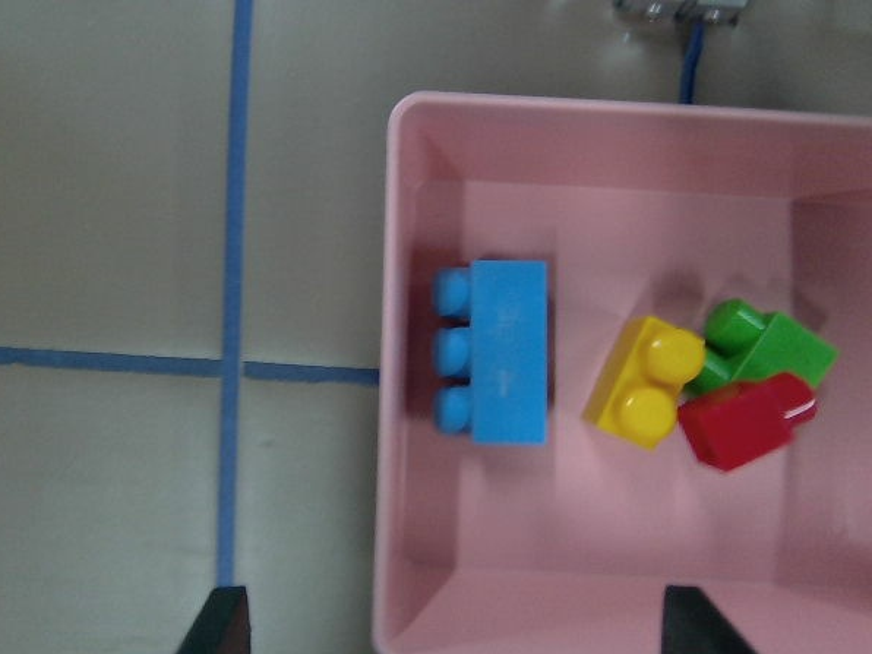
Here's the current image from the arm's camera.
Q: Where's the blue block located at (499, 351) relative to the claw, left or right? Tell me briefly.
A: I'd say right.
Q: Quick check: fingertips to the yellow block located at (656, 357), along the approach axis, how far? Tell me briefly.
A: Something like 0.177m.
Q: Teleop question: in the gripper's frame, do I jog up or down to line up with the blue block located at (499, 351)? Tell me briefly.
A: It's up in the gripper's frame.
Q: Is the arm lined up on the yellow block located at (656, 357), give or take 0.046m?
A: no
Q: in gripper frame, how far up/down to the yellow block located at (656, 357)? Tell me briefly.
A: Go 0.036m up.
